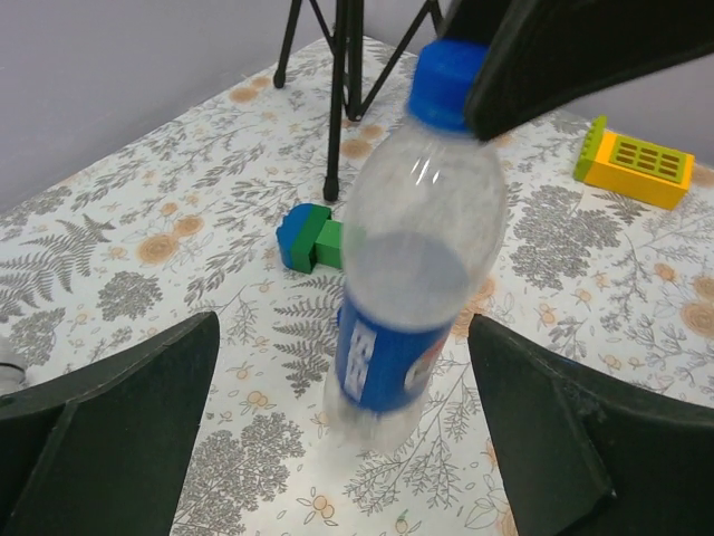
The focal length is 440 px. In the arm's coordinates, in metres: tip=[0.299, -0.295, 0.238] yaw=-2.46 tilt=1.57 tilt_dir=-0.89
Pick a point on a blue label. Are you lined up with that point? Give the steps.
Blue label: at (385, 365)
Going straight down, the gripper lands at: (346, 487)
Error right in the image: about 0.019 m
Error up in the image: about 0.018 m
Image right, in the arm's axes = (cos(yaw), sin(yaw)) = (cos(-2.46), sin(-2.46)) = (-0.777, -0.630)
Image up, in the arm's axes = (-sin(yaw), cos(yaw)) = (0.630, -0.777)
Move = error right * image right + error up * image up = 0.019 * (-0.777, -0.630) + 0.018 * (0.630, -0.777) = (-0.003, -0.026) m
Target = tip + move = (0.299, -0.295) + (-0.003, -0.026) = (0.296, -0.321) m
Length of the move = sqrt((-0.003)^2 + (-0.026)^2) = 0.026 m
Lined up (within 0.02 m)? 0.026 >= 0.02, so no
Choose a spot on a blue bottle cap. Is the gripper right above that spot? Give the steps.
Blue bottle cap: at (450, 64)
Going straight down, the gripper lands at: (346, 487)
Error right in the image: about 0.031 m
Error up in the image: about 0.044 m
Image right, in the arm's axes = (cos(yaw), sin(yaw)) = (cos(-2.46), sin(-2.46)) = (-0.777, -0.630)
Image up, in the arm's axes = (-sin(yaw), cos(yaw)) = (0.630, -0.777)
Move = error right * image right + error up * image up = 0.031 * (-0.777, -0.630) + 0.044 * (0.630, -0.777) = (0.004, -0.054) m
Target = tip + move = (0.299, -0.295) + (0.004, -0.054) = (0.303, -0.349) m
Length of the move = sqrt(0.004^2 + (-0.054)^2) = 0.054 m
Lined up (within 0.02 m)? 0.054 >= 0.02, so no
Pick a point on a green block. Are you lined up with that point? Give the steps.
Green block: at (328, 246)
Going straight down, the gripper lands at: (346, 487)
Error right in the image: about -0.017 m
Error up in the image: about 0.201 m
Image right, in the arm's axes = (cos(yaw), sin(yaw)) = (cos(-2.46), sin(-2.46)) = (-0.777, -0.630)
Image up, in the arm's axes = (-sin(yaw), cos(yaw)) = (0.630, -0.777)
Move = error right * image right + error up * image up = -0.017 * (-0.777, -0.630) + 0.201 * (0.630, -0.777) = (0.140, -0.145) m
Target = tip + move = (0.299, -0.295) + (0.140, -0.145) = (0.439, -0.440) m
Length of the move = sqrt(0.140^2 + (-0.145)^2) = 0.202 m
Lined up (within 0.02 m)? 0.202 >= 0.02, so no
